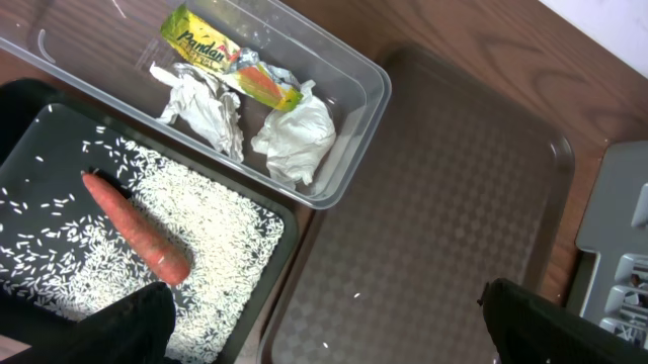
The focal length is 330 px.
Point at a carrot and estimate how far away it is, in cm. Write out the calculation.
Pixel: (158, 253)
Edges: (83, 181), (183, 278)
Size in pixels = √((183 − 83)² + (278 − 181)²) = 139 px
Physical size ≈ 12.4 cm
Distance = focal length × physical size / size in pixels = 330 × 12.4 / 139 = 29.4 cm
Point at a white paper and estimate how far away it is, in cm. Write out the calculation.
Pixel: (204, 101)
Edges: (190, 125), (215, 76)
Size in pixels = √((215 − 190)² + (125 − 76)²) = 55 px
Physical size ≈ 5.2 cm
Distance = focal length × physical size / size in pixels = 330 × 5.2 / 55 = 31.2 cm
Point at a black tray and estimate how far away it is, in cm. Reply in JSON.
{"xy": [30, 325], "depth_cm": 27.6}
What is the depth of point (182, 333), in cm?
31.4
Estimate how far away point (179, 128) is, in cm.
31.9
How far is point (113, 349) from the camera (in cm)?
7.3
